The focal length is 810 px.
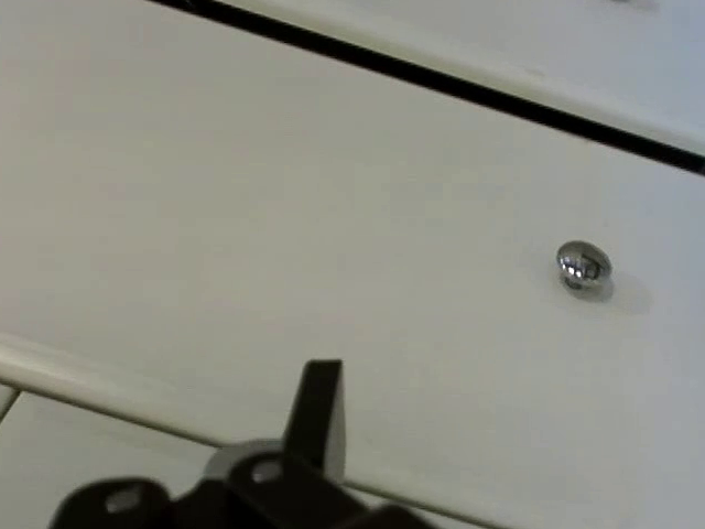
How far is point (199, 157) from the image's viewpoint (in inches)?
17.82

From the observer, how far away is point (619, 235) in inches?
18.63

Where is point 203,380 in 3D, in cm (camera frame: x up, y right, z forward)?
(-5.1, -6.5, 35.9)

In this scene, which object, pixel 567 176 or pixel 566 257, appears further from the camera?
pixel 567 176

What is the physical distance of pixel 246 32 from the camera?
53.7 cm

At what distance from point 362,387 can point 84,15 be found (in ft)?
1.004

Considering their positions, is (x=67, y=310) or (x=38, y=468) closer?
(x=38, y=468)

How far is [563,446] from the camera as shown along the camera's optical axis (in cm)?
36.8

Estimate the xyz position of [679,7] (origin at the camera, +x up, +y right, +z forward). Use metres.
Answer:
(0.207, 0.262, 0.636)

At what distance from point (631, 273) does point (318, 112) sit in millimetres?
209

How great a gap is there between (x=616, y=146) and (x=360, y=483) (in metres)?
0.320

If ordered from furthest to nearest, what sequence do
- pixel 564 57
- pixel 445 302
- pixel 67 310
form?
pixel 564 57, pixel 445 302, pixel 67 310

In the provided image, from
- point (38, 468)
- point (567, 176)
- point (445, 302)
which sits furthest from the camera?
point (567, 176)

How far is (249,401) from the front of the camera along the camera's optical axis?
357 millimetres

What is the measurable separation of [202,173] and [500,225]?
168 millimetres

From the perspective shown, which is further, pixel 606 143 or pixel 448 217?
pixel 606 143

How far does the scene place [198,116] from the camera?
47.4cm

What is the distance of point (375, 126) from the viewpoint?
0.498m

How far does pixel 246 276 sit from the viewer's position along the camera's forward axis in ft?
1.322

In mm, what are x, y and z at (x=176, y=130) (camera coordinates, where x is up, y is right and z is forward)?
(75, -97, 462)

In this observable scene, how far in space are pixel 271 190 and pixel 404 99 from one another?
0.127 m

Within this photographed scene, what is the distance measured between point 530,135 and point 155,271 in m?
0.261

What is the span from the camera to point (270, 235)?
42.3 centimetres
